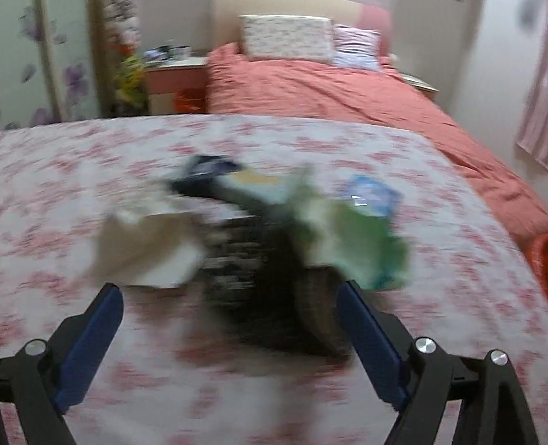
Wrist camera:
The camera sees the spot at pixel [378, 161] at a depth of 37.6 centimeters.
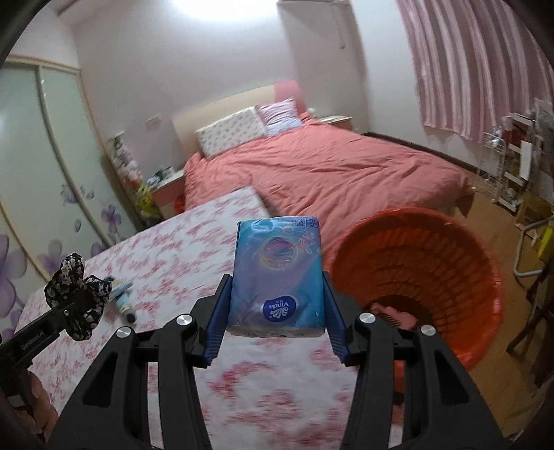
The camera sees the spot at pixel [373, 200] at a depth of 75.7 centimeters.
